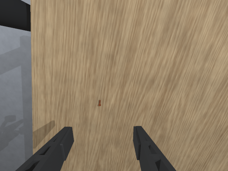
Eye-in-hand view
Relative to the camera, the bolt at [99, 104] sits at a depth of 35 centimetres.
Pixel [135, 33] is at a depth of 29 centimetres.
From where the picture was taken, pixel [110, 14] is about 28 centimetres away.
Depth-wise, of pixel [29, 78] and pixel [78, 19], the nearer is pixel [78, 19].
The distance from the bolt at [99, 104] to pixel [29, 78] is 92 centimetres.
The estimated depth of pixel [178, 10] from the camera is 27 centimetres.
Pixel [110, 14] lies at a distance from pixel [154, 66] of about 17 centimetres.
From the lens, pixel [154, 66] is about 32 centimetres away.
